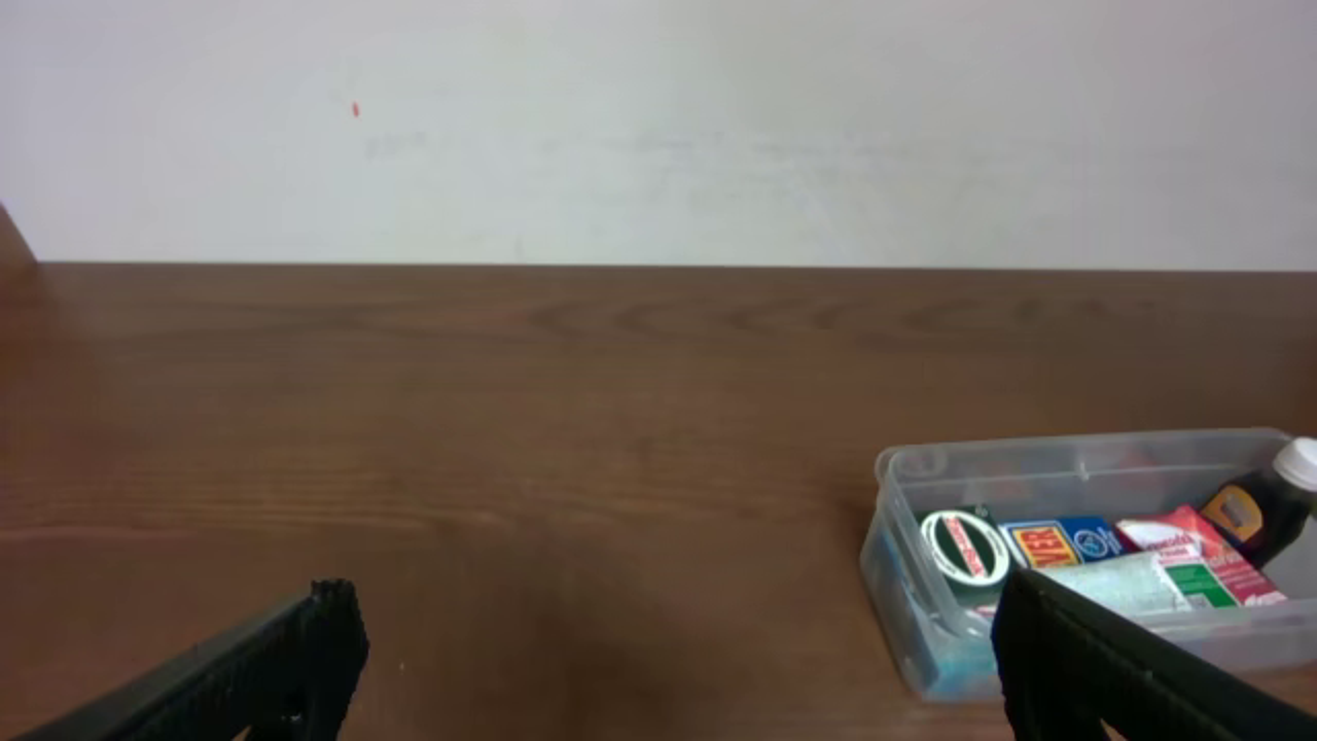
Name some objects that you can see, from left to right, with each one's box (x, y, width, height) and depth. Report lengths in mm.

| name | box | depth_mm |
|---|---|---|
| clear plastic bin | [860, 430, 457, 272] | 365 |
| blue and yellow box | [1000, 517, 130, 51] | 462 |
| red packet | [1117, 506, 169, 101] | 418 |
| dark bottle with white cap | [1200, 438, 117, 130] | 445 |

